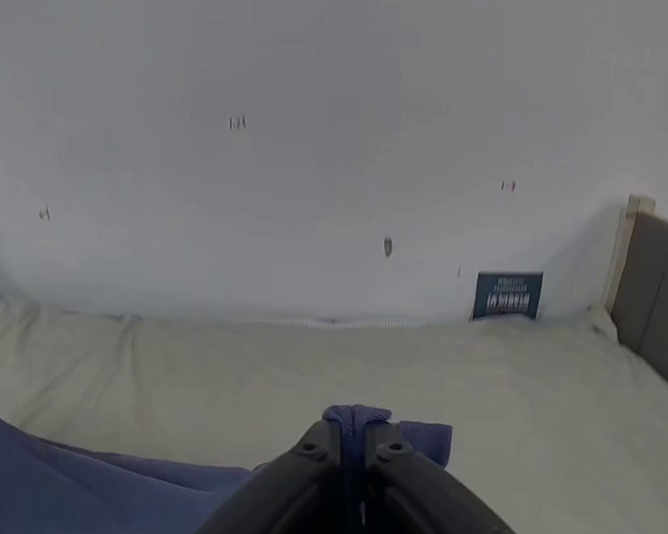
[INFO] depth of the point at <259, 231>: 87.2 cm.
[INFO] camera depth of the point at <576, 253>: 82.7 cm.
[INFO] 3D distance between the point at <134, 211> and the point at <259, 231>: 34.4 cm.
